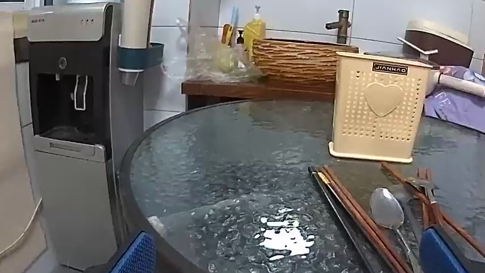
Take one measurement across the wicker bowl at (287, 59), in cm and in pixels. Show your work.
Physical span ≈ 12.9 cm
Edges: (303, 81), (305, 41)
Apparent span = √((305 - 303)² + (81 - 41)²) = 40 px
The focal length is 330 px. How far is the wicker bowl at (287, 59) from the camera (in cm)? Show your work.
Depth = focal length · physical span / apparent span = 330 · 12.9 / 40 = 106.4 cm
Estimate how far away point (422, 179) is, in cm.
41.4
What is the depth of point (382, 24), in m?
1.387
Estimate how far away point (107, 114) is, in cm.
86.2
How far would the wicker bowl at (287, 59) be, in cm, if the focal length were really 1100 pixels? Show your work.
Depth = focal length · physical span / apparent span = 1100 · 12.9 / 40 = 354.8 cm
